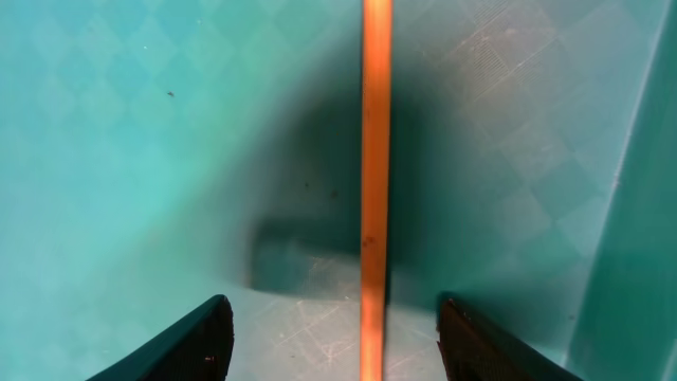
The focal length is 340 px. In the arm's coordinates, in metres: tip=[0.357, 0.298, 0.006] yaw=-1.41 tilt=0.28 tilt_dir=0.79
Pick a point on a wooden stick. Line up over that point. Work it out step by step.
Wooden stick: pixel (377, 32)
Going straight down, the gripper lands at: (339, 301)
Offset right in the image ≈ 0.010 m
Offset up in the image ≈ 0.074 m
Image right, in the arm's axes = (cos(yaw), sin(yaw)) = (cos(-1.41), sin(-1.41)) = (0.160, -0.987)
Image up, in the arm's axes = (-sin(yaw), cos(yaw)) = (0.987, 0.160)
Move = offset right × image right + offset up × image up = 0.010 × (0.160, -0.987) + 0.074 × (0.987, 0.160) = (0.075, 0.002) m
Goal = tip + move = (0.357, 0.298) + (0.075, 0.002) = (0.432, 0.300) m
Length of the move = √(0.075² + 0.002²) = 0.075 m
Already lined up (within 0.02 m)? 0.075 ≥ 0.02, so no
